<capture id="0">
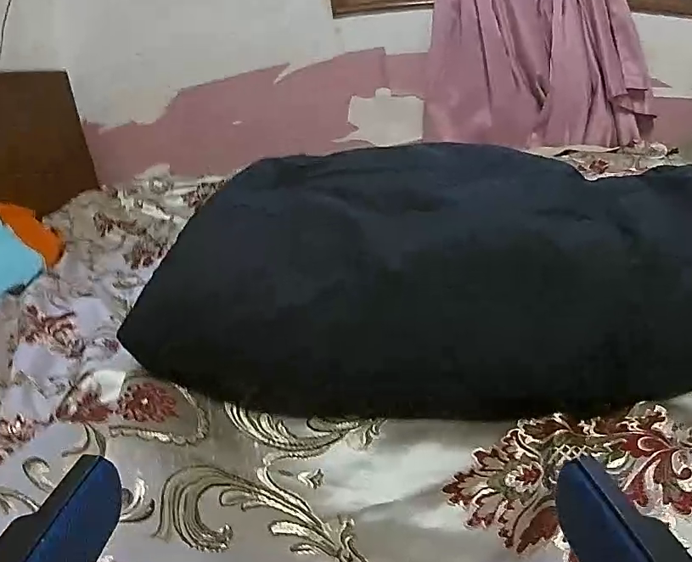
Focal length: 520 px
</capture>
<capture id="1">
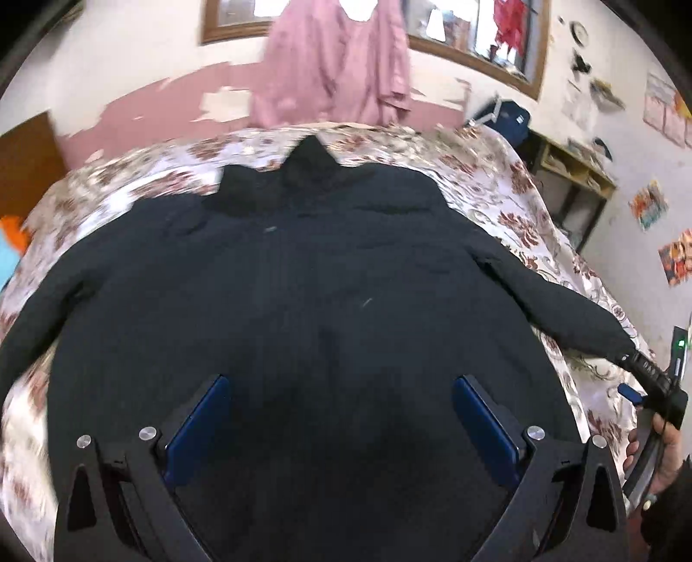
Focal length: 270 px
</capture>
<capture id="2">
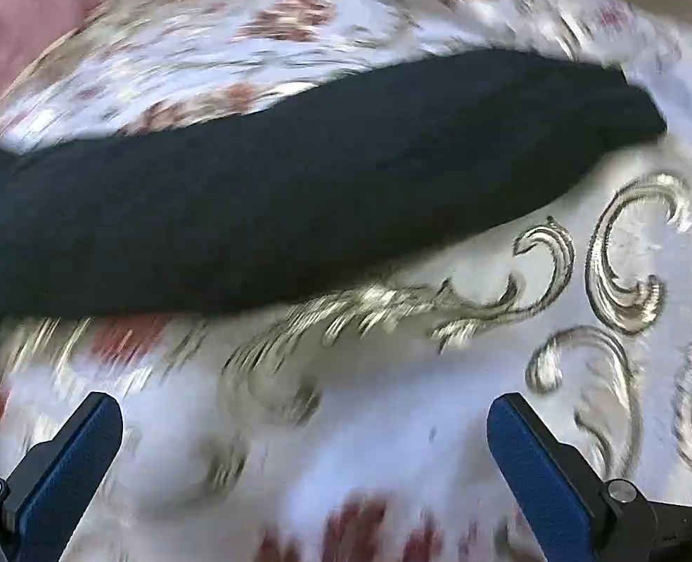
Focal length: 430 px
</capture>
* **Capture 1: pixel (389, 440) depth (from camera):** 162 mm.
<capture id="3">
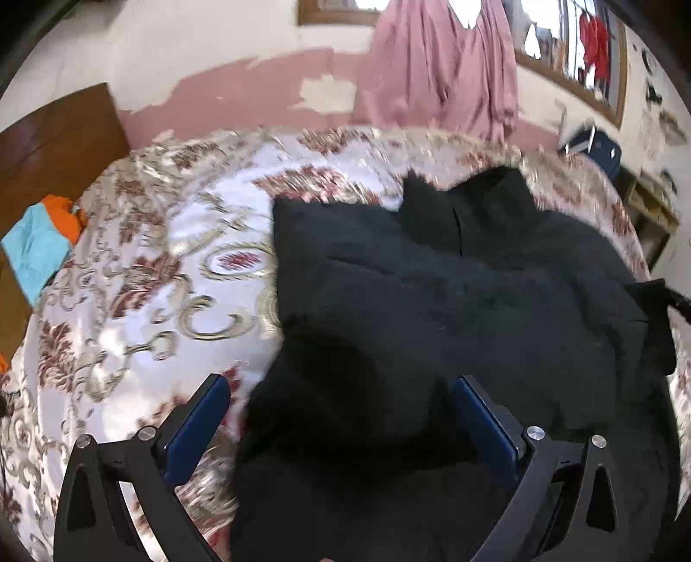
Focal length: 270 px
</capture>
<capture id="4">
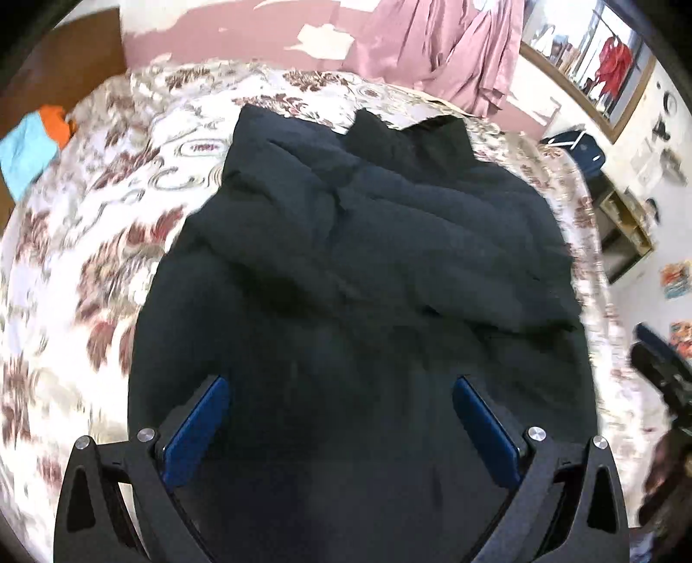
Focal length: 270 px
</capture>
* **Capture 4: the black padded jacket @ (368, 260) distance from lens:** 218 mm.
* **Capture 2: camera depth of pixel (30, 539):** 57 mm.
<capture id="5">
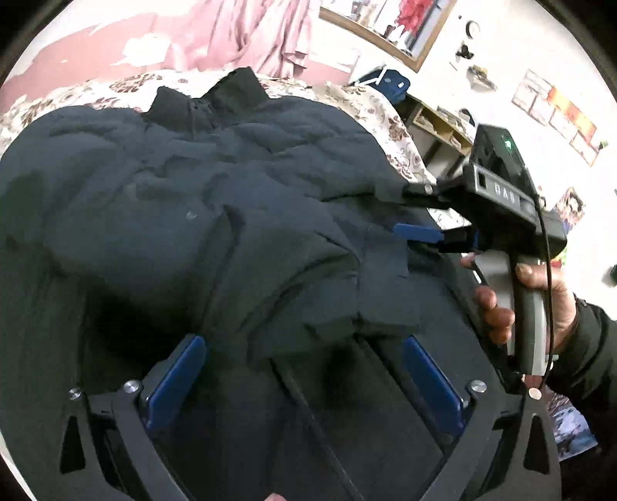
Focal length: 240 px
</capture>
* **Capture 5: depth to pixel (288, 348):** 124 mm.
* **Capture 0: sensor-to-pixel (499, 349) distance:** 299 mm.
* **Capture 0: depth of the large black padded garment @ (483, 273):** 313 mm.
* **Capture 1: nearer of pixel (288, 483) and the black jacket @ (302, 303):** Pixel (288, 483).
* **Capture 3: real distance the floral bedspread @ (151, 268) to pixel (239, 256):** 187 mm.
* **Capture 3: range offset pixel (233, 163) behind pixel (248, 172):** 191 mm.
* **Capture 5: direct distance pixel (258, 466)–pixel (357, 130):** 413 mm.
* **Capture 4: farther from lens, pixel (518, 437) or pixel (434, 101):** Pixel (434, 101).
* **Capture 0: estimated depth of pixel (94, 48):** 1524 mm.
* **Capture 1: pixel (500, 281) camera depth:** 277 mm.
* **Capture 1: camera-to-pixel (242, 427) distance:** 167 mm.
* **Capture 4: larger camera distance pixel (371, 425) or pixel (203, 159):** Pixel (203, 159).
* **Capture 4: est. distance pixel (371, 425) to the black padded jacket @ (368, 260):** 129 mm.
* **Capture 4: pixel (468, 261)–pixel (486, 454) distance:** 195 mm.
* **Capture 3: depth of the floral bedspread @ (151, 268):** 326 mm.
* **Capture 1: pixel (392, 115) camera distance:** 951 mm.
